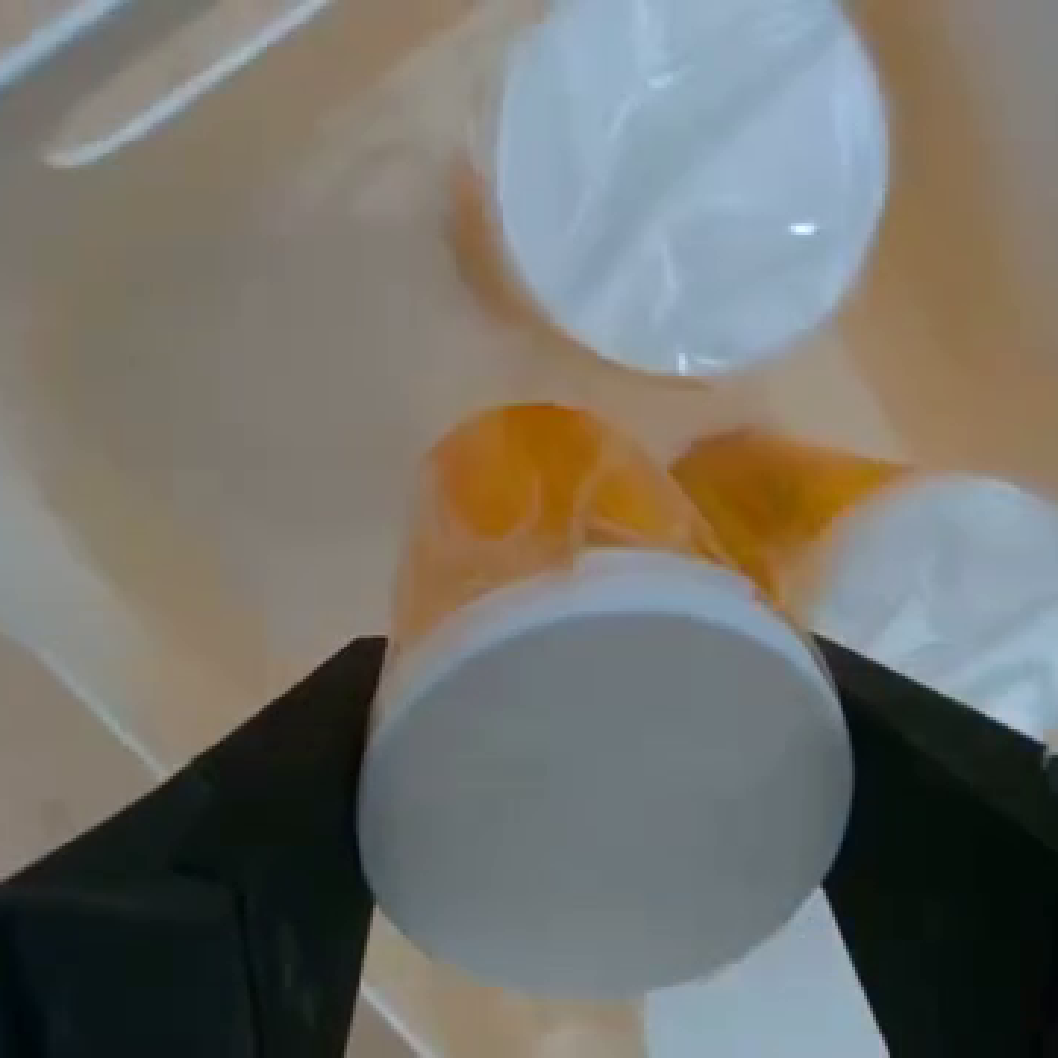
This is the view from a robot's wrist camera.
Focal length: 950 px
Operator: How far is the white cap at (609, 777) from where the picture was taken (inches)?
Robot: 3.4 in
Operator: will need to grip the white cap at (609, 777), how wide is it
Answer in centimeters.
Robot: 4.5 cm
